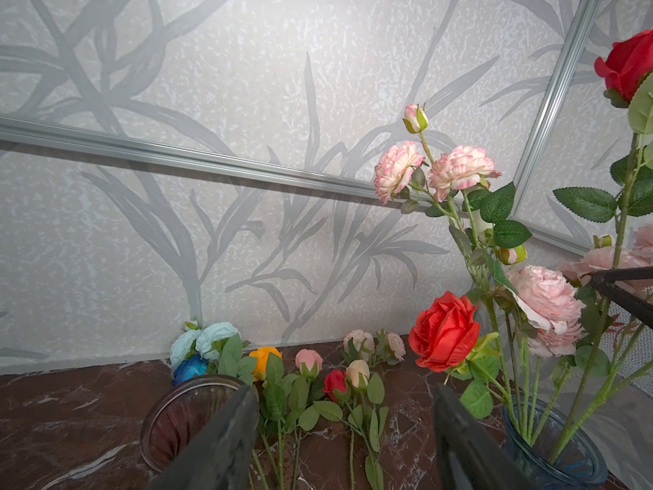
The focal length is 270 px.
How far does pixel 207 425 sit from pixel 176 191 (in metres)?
0.524

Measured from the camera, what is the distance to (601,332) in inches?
11.82

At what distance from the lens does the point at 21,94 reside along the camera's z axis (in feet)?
1.372

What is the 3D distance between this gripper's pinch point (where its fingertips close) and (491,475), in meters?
0.048

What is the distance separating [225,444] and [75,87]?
565 millimetres

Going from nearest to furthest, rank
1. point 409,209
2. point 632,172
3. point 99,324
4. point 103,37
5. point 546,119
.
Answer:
point 632,172 → point 409,209 → point 103,37 → point 99,324 → point 546,119

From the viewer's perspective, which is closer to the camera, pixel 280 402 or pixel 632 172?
pixel 632 172

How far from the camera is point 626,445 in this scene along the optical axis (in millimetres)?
531

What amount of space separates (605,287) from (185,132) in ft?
2.031

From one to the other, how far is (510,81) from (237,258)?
2.506 ft

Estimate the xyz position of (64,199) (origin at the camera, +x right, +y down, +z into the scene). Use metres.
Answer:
(-0.427, -0.069, 0.477)

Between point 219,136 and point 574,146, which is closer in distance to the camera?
point 219,136

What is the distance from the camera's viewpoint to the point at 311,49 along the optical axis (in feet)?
1.659

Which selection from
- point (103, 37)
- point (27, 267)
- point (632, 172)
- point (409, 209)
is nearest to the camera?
point (632, 172)

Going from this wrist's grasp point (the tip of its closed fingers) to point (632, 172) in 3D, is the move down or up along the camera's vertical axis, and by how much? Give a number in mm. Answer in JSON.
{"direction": "up", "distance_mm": 113}

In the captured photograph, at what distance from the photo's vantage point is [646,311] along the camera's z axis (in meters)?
0.231

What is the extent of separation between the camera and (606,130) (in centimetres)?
58.9

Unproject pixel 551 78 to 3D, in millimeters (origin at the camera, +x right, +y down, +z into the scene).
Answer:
(588, -404, 675)

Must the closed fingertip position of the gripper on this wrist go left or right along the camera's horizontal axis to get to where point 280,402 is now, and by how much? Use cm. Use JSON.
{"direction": "left", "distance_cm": 8.3}

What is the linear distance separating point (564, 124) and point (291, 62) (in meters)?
0.697

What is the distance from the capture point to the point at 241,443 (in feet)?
0.276

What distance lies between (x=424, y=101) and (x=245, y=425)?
0.675m

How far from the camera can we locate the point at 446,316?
0.874 ft

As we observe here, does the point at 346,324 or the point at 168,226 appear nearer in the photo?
the point at 168,226

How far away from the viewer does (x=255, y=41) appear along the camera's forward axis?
1.564ft

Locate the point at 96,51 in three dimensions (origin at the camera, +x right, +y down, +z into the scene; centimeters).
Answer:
(-33.6, -26.6, 42.5)

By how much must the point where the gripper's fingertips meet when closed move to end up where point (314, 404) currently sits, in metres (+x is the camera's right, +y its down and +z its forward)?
(-0.026, 0.226, 0.418)
